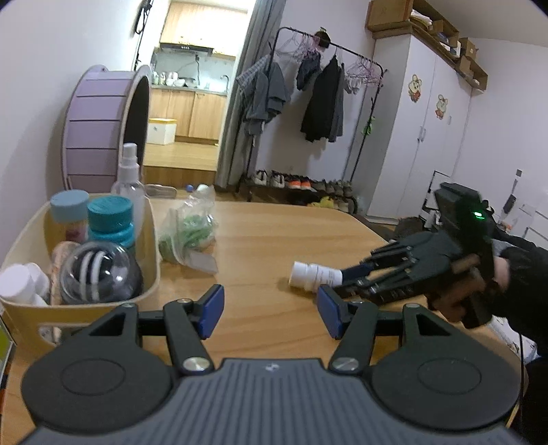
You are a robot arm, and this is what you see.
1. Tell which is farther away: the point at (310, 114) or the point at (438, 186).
The point at (438, 186) is further.
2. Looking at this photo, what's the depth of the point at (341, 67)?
It's roughly 1.61 meters from the lens.
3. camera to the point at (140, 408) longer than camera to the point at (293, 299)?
no
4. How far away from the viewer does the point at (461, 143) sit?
Close to 2.17 meters.
